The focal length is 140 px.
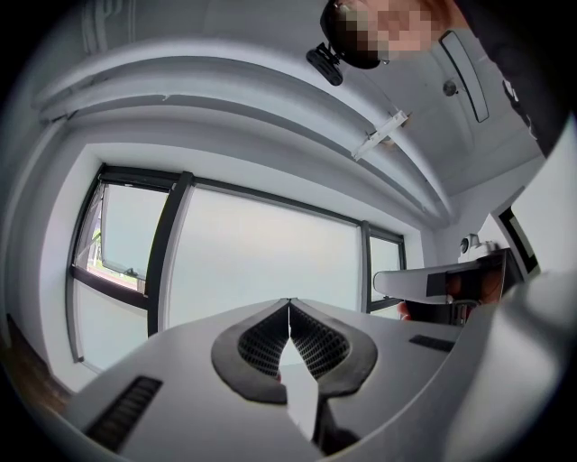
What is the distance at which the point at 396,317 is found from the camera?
133.5 centimetres

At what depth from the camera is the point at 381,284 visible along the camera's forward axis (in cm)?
11.8

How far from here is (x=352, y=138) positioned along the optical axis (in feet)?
2.241

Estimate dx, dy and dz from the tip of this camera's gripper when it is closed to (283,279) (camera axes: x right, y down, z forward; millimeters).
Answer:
(-48, 295, 857)

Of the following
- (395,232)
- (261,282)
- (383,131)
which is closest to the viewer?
(383,131)

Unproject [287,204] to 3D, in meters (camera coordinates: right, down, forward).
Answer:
(-0.015, -0.216, 1.050)

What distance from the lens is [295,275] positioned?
1.009m

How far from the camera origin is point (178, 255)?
72.6 centimetres

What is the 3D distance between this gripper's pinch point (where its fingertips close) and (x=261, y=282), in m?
0.868

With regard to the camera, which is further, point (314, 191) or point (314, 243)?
point (314, 243)

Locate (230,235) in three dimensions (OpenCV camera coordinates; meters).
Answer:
(-0.401, 0.028, 0.888)

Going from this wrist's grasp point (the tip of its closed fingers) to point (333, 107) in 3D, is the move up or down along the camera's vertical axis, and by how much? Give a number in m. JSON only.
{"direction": "up", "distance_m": 0.738}

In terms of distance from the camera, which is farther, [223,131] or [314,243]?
[314,243]

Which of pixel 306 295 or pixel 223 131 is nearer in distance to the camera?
pixel 223 131

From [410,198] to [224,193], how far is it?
183.7 centimetres

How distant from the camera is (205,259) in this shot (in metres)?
0.790

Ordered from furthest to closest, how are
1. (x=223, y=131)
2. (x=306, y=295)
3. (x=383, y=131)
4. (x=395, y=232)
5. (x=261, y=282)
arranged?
(x=395, y=232), (x=306, y=295), (x=261, y=282), (x=223, y=131), (x=383, y=131)

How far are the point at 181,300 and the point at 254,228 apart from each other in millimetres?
688

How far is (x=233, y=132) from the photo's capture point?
688 mm

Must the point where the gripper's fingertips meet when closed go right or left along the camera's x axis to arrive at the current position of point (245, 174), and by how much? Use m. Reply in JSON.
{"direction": "left", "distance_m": 0.280}

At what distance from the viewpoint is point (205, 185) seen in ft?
2.781

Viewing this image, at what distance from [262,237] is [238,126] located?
761mm

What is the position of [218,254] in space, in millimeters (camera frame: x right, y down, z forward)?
(-463, 152, 832)

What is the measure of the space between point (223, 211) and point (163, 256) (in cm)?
48.1

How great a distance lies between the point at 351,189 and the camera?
957 millimetres

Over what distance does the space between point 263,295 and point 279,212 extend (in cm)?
63.2

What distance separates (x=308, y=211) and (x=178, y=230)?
98.1 cm
